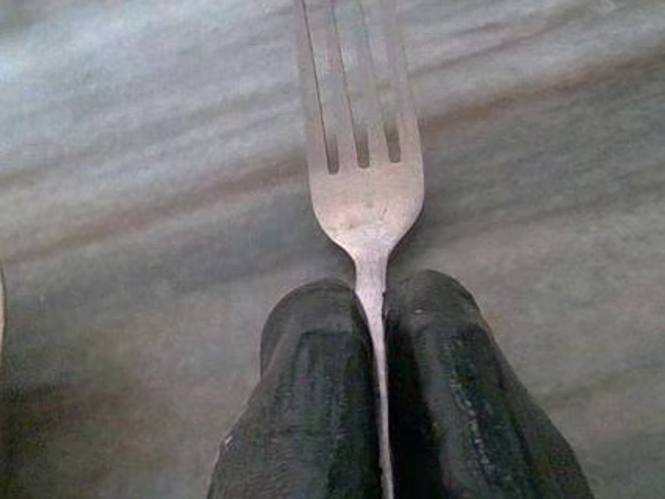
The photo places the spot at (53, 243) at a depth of 141 millimeters.
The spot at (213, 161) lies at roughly 145 millimeters from the camera.
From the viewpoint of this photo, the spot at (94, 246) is 136 millimeters away.
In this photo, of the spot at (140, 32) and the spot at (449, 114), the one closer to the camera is the spot at (449, 114).
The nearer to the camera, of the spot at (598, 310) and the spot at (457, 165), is the spot at (598, 310).
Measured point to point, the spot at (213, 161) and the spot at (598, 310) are 88 millimeters apart.
